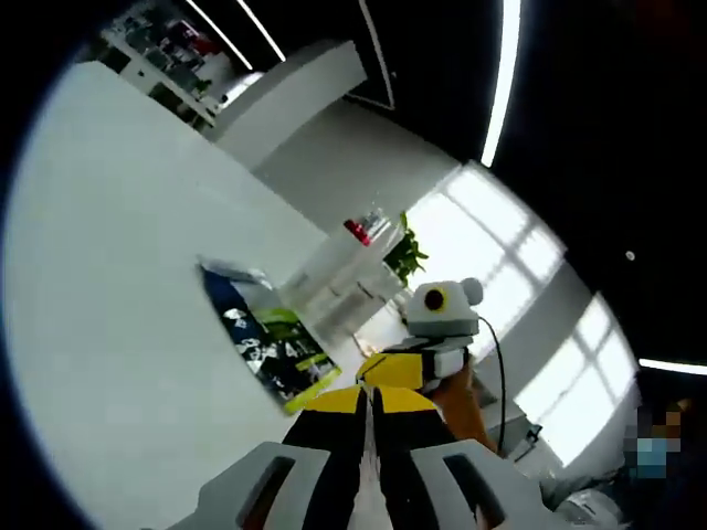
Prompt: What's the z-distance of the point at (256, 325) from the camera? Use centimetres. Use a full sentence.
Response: The point at (256, 325) sits 19.0 centimetres from the camera.

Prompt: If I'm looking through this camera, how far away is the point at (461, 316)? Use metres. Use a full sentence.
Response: The point at (461, 316) is at a depth of 0.236 metres.

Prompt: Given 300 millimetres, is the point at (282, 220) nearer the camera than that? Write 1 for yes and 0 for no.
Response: 0

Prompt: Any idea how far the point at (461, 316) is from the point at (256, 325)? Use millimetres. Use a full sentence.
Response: The distance from the point at (461, 316) to the point at (256, 325) is 205 millimetres.

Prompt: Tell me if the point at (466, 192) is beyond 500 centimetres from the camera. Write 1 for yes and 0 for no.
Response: 0

